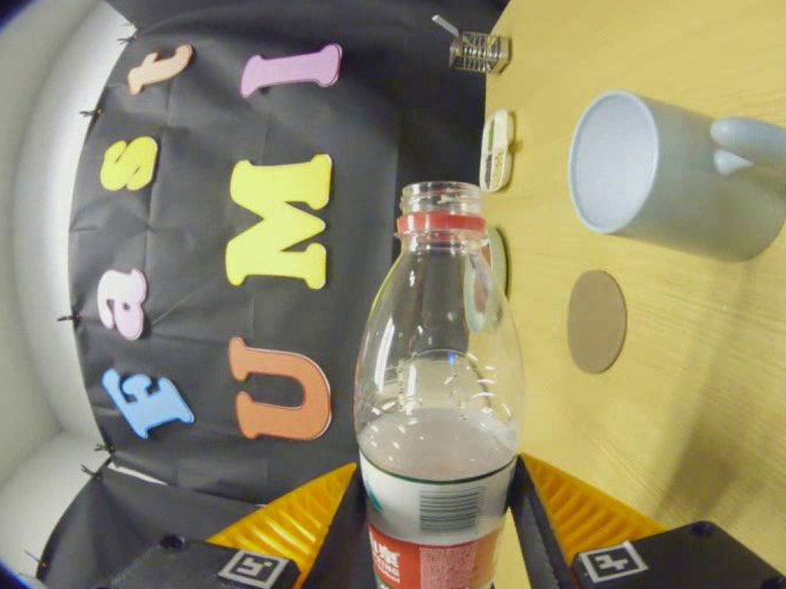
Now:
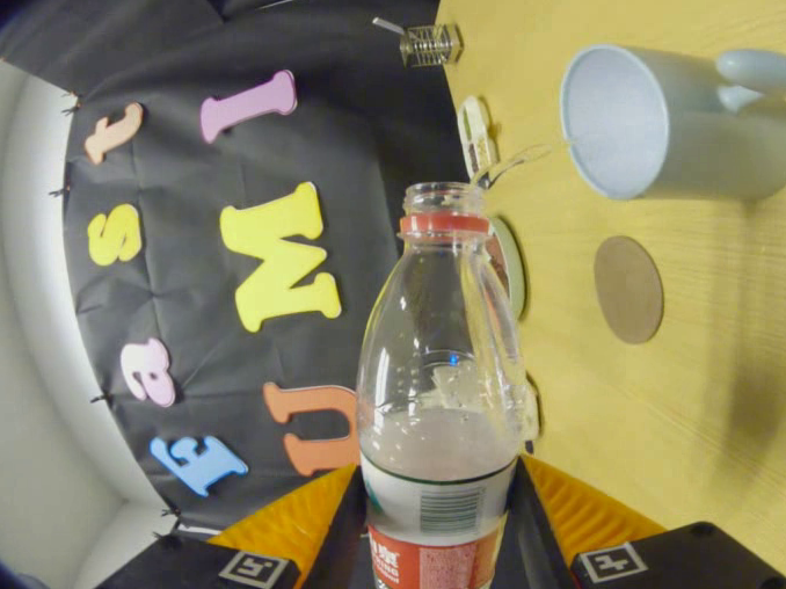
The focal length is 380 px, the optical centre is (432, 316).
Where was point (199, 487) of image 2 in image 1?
[141, 428]
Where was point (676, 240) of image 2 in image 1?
[648, 284]
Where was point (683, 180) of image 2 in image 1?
[667, 230]
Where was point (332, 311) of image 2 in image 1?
[316, 282]
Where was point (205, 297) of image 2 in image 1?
[198, 241]
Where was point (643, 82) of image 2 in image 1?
[648, 134]
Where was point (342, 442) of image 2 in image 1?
[294, 411]
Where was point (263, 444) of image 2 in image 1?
[215, 397]
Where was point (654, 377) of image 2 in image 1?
[597, 406]
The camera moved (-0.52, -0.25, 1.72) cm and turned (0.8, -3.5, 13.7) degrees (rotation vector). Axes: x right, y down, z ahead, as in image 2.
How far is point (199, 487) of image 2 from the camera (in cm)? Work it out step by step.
In image 1: (141, 428)
Lens distortion: too large to triangulate
Estimated depth ≈ 102.1 cm
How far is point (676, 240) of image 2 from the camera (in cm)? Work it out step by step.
In image 1: (648, 284)
Lens distortion: too large to triangulate
Estimated depth ≈ 22.6 cm
